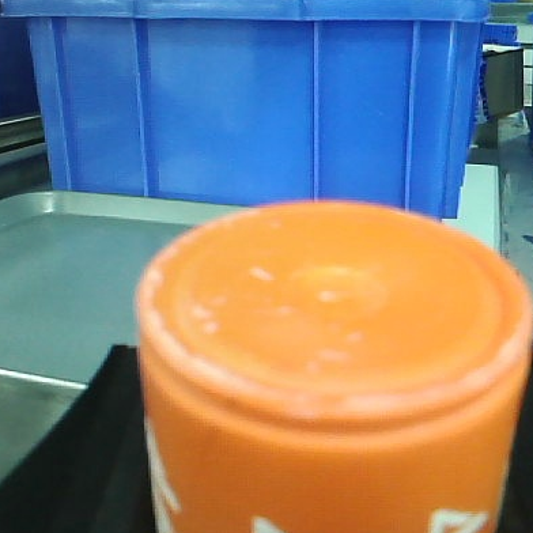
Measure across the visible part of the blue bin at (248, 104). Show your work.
Actual size ≈ 33.5 cm
Endpoints: (40, 102), (471, 108)
Size in pixels = √((471 - 40)² + (108 - 102)²) = 431 px
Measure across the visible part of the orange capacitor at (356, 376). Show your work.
Actual size ≈ 4.6 cm
Endpoints: (142, 376), (528, 376)
Size in pixels = 528 - 142 = 386 px
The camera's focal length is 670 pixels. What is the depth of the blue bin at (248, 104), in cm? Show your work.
Depth = focal length × actual size / size in pixels = 670 × 33.5 / 431 = 52.1 cm
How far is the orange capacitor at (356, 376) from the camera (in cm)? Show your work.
Depth = focal length × actual size / size in pixels = 670 × 4.6 / 386 = 8.0 cm
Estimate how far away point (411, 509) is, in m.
0.071
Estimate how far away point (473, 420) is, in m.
0.071
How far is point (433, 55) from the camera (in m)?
0.451
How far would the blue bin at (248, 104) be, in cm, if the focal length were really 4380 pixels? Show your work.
Depth = focal length × actual size / size in pixels = 4380 × 33.5 / 431 = 340.4 cm
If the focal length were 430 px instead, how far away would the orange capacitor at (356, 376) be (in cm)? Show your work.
Depth = focal length × actual size / size in pixels = 430 × 4.6 / 386 = 5.1 cm
